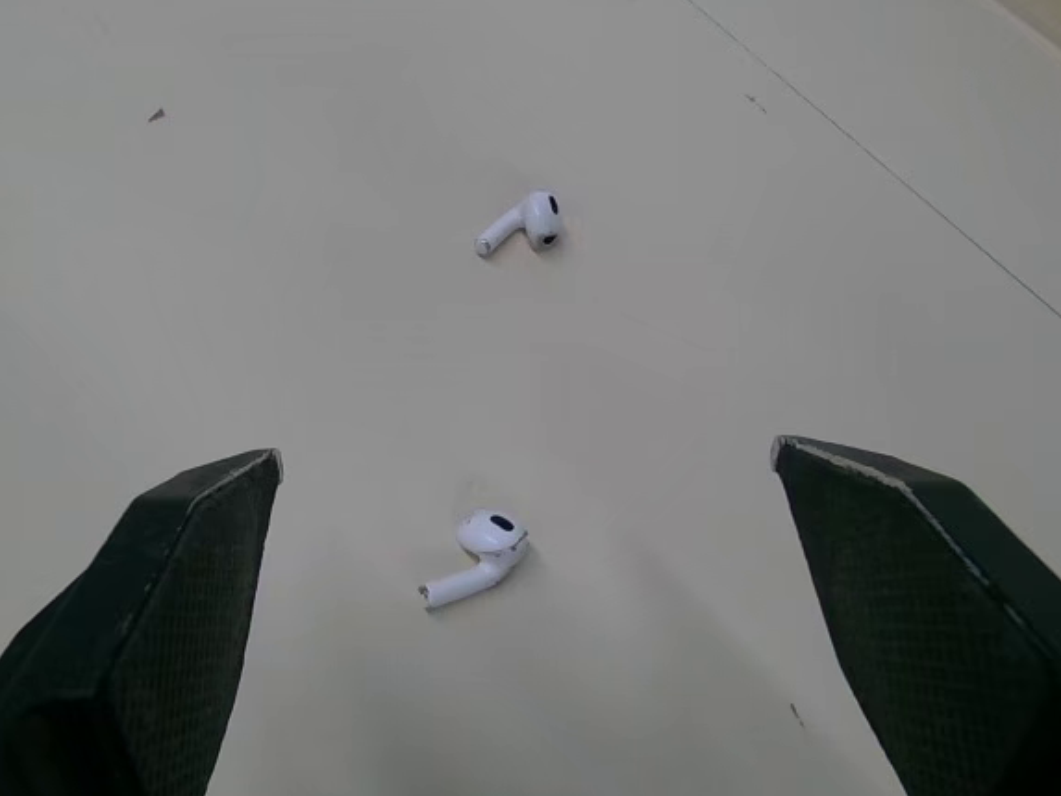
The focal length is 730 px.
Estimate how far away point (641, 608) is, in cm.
17.4
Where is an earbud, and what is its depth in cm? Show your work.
Position in the image: (489, 535)
Edge pixels: (434, 608), (509, 518)
Size in pixels = √((509 - 434)² + (608 - 518)²) = 117 px
True size ≈ 3.0 cm
Distance = focal length · true size / size in pixels = 730 · 3.0 / 117 = 18.7 cm
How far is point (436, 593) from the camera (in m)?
0.170
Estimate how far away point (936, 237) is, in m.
0.257
